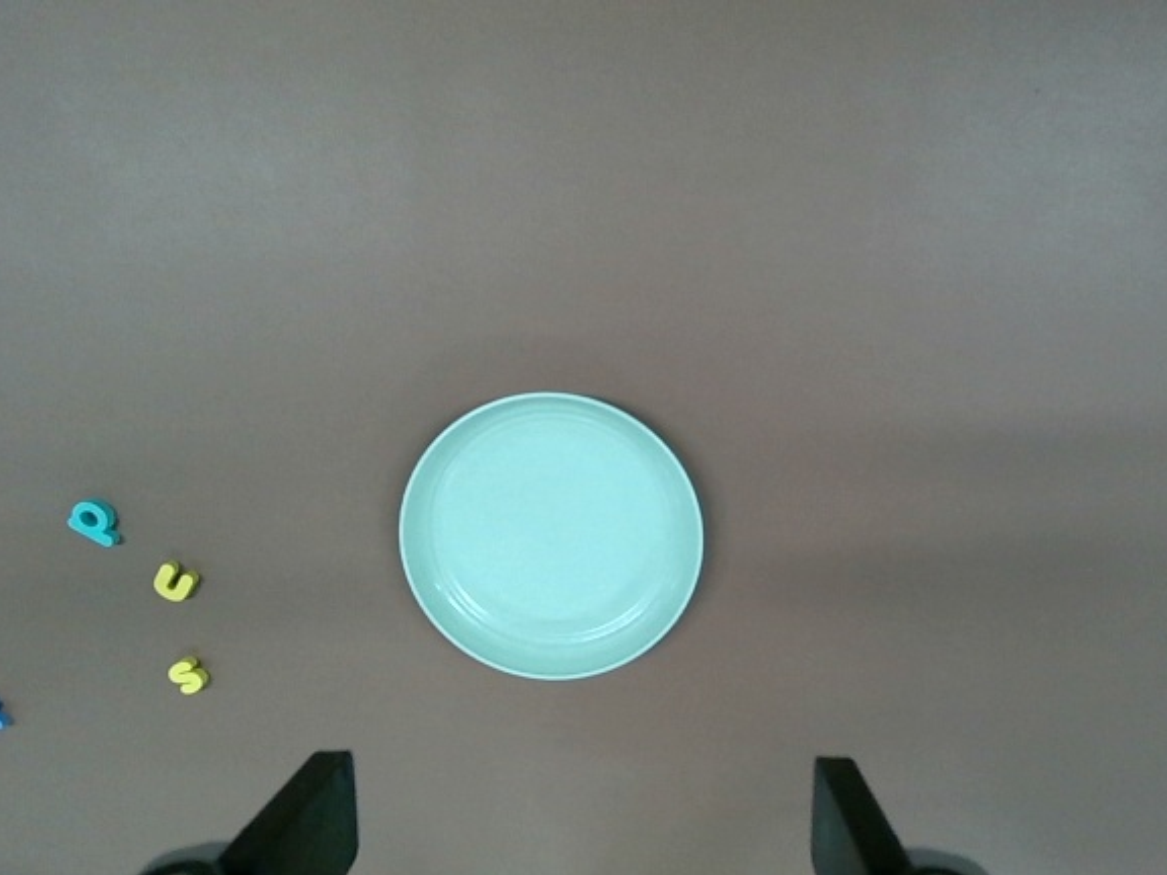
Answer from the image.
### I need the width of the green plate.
19.9 cm

